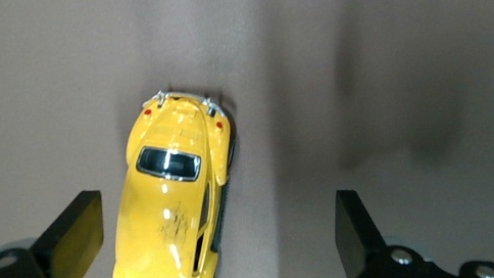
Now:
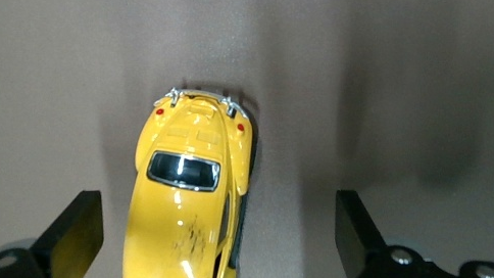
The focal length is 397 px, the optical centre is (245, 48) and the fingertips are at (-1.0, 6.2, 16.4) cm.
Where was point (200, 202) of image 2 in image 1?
[183, 191]
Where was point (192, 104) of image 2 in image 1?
[176, 105]
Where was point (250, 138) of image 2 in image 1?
[228, 134]
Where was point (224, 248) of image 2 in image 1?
[205, 232]
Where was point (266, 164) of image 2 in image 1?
[245, 156]
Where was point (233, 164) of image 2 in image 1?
[212, 157]
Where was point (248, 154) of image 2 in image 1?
[226, 149]
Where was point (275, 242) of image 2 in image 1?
[252, 228]
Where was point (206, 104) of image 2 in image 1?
[189, 105]
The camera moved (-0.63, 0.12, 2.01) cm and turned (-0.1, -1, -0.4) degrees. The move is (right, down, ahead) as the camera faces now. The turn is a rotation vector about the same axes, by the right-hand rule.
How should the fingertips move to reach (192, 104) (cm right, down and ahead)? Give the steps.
In image 1: (176, 105)
Lens distortion: small
Without the rotation = (176, 105) rotated by (0.1, 1, 0.4) degrees = (183, 104)
Parallax in x = 183 - 192 = -9 px, too small to triangulate
Depth ≈ 15.0 cm
Right of the camera = (x - centre x) * depth / focal length = (192 - 245) * 15.0 / 397 = -2.0 cm
Down from the camera = (y - centre y) * depth / focal length = (104 - 48) * 15.0 / 397 = 2.1 cm
From the fingertips = (right, down, depth) - fingertips = (-2.0, 2.1, 15.0) - (-1.0, 6.2, 16.4) = (-1.0, -4.1, -1.4) cm
Between the fingers? no
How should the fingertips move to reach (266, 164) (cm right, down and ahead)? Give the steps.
In image 1: (245, 156)
Lens distortion: small
Without the rotation = (245, 156) rotated by (0.1, 1, 0.4) degrees = (251, 155)
Parallax in x = 251 - 266 = -15 px
Pixels from centre = 251 - 245 = 6 px
Depth = (focal length * move right - pixels from centre * move ahead) / parallax = (397 * (-0.63) - 6 * 2.01) / (-15) = (-250.11 - 12.06) / (-15) = -262.17 / (-15) = 17.5 cm
Right of the camera = (x - centre x) * depth / focal length = (266 - 245) * 17.5 / 397 = 0.9 cm
Down from the camera = (y - centre y) * depth / focal length = (164 - 48) * 17.5 / 397 = 5.1 cm
From the fingertips = (right, down, depth) - fingertips = (0.9, 5.1, 17.5) - (-1.0, 6.2, 16.4) = (1.9, -1.1, 1.1) cm
Between the fingers? maybe
